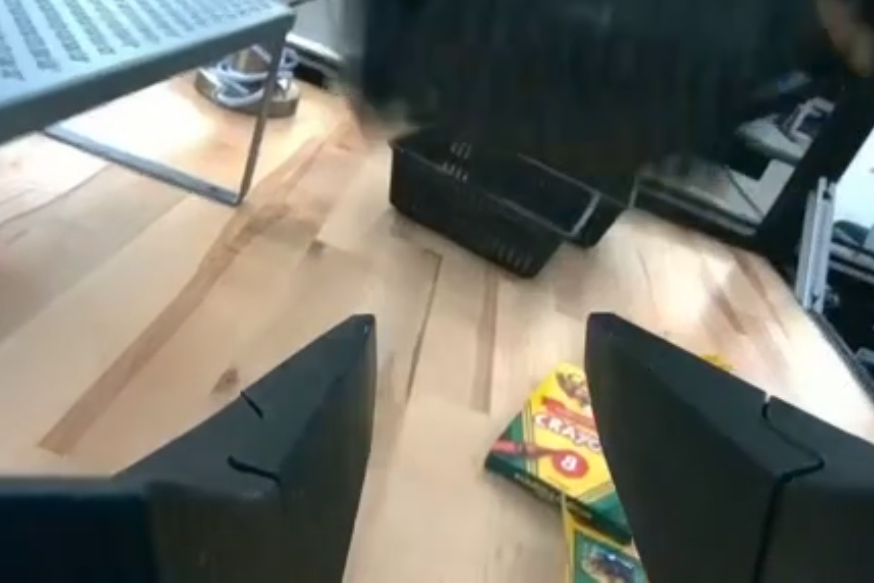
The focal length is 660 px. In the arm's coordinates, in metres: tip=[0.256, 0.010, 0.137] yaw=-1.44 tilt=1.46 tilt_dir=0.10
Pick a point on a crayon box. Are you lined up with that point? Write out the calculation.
Crayon box: at (561, 441)
Going straight down, the gripper lands: below the image
Error right in the image ≈ 0.110 m
Error up in the image ≈ 0.154 m
Image right, in the arm's axes = (cos(yaw), sin(yaw)) = (cos(-1.44), sin(-1.44)) = (0.130, -0.991)
Image up, in the arm's axes = (-sin(yaw), cos(yaw)) = (0.991, 0.130)
Move = error right × image right + error up × image up = 0.110 × (0.130, -0.991) + 0.154 × (0.991, 0.130) = (0.167, -0.089) m
Goal = tip + move = (0.256, 0.010) + (0.167, -0.089) = (0.423, -0.079) m
Distance to move = √(0.167² + (-0.089)²) = 0.189 m
Lined up (within 0.02 m)? 0.189 ≥ 0.02, so no
